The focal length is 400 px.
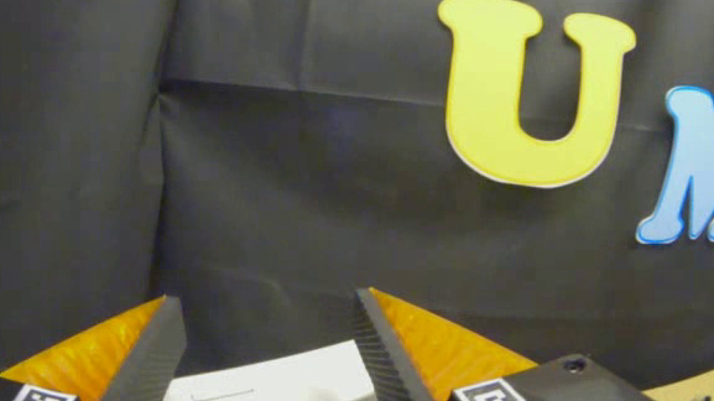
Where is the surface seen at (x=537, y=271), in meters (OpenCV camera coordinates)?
(0.335, 0.158, 0.664)

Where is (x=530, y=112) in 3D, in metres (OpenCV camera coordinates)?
(0.301, -0.151, 0.613)

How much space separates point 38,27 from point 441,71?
0.654 metres

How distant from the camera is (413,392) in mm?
93

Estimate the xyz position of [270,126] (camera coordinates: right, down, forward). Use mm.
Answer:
(-153, -148, 678)

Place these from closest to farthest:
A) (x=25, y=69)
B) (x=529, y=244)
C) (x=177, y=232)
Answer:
(x=25, y=69) → (x=529, y=244) → (x=177, y=232)

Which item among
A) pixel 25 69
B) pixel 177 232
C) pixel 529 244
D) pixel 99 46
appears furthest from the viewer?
pixel 177 232

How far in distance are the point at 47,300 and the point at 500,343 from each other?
845 mm

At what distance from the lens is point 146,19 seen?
0.566m

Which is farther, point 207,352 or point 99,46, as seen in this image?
point 207,352

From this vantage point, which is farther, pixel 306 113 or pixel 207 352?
pixel 207 352

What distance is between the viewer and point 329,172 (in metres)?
0.682

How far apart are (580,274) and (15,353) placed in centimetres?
103.7

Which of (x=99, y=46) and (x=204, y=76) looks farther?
(x=204, y=76)

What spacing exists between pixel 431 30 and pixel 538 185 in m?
0.345

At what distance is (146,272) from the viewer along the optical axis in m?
0.736

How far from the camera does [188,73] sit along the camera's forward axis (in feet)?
2.167

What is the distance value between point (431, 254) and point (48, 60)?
734 millimetres

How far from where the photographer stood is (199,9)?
62.5 cm

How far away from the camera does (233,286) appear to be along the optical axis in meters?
0.768

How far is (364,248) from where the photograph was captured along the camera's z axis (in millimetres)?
706

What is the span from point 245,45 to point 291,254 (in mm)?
451

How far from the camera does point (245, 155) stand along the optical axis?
0.698m
